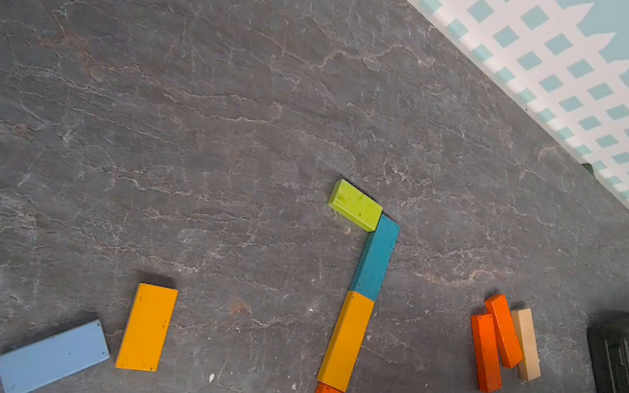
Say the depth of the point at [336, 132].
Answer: Approximately 0.459 m.
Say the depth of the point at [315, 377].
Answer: Approximately 0.391 m.
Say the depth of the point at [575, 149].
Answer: Approximately 0.745 m.
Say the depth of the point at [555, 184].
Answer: Approximately 0.647 m.
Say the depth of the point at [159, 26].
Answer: Approximately 0.391 m.
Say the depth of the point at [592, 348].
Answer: Approximately 0.604 m.
